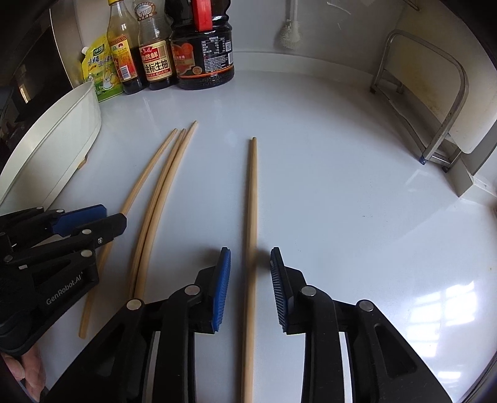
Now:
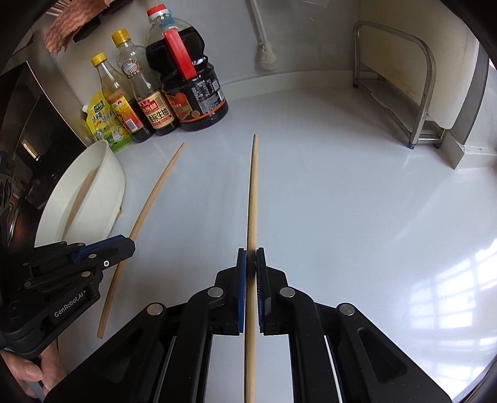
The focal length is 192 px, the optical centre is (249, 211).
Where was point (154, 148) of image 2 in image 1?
[142, 103]
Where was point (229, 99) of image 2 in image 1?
[237, 68]
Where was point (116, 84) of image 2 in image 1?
[124, 26]
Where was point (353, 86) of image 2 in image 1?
[370, 90]
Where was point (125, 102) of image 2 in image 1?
[127, 46]
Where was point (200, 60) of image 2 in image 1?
[220, 17]
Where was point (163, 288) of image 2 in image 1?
[107, 261]
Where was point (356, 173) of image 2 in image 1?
[368, 170]
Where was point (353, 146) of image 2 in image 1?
[366, 143]
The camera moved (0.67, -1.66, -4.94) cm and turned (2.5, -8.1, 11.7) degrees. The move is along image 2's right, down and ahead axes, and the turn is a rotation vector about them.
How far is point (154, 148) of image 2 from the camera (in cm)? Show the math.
Match in image 1: (142, 103)
Lens distortion: too large to triangulate
Estimated depth: about 34.3 cm
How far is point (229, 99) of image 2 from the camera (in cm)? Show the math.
Match in image 1: (237, 68)
Lens distortion: too large to triangulate
Estimated depth: about 36.5 cm
